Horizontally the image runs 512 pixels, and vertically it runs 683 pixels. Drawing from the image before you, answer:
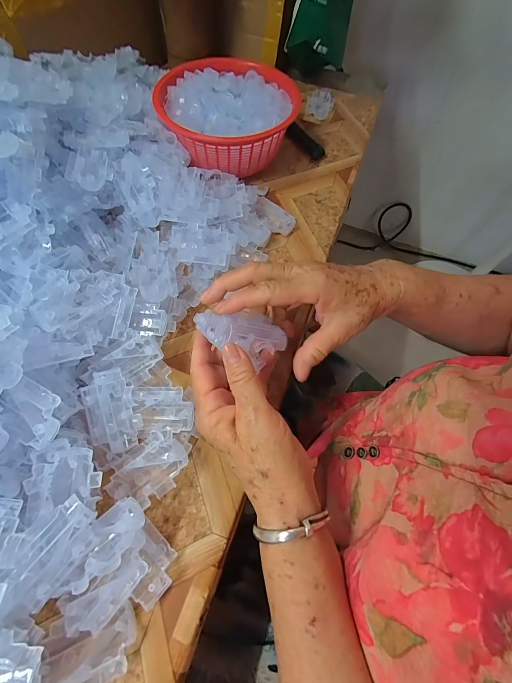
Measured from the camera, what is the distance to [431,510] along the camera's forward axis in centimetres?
23.0

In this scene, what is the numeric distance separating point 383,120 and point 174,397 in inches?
46.83

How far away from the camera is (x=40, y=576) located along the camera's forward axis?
0.20 m

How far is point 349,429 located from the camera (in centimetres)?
35.0

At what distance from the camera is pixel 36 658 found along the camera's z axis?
7.16 inches

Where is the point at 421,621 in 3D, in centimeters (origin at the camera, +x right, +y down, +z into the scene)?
(9.2, 15.7, 19.4)

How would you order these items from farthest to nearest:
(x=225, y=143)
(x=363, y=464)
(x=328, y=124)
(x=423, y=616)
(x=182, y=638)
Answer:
(x=328, y=124) → (x=225, y=143) → (x=363, y=464) → (x=182, y=638) → (x=423, y=616)

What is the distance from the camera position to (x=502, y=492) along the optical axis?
0.669ft

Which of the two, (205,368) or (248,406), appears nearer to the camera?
(248,406)

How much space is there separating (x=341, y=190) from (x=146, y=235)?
11.01 inches

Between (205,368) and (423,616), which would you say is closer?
(423,616)

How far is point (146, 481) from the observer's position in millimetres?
274

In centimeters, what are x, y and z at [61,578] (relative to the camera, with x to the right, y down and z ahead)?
(-13.3, 15.8, 21.5)

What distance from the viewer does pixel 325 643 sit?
0.20 m

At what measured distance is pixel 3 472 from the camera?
0.729ft

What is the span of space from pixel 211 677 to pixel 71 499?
285 millimetres

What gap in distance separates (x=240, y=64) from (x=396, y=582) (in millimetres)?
621

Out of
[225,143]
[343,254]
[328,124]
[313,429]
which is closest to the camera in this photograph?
[225,143]

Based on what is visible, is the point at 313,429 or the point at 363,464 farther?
the point at 313,429

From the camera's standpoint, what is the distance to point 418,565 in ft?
0.69

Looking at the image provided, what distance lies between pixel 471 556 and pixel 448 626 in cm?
3.8

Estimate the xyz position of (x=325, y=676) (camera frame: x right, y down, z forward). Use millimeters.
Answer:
(39, 197, 200)

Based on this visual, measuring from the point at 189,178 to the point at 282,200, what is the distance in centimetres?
13.8
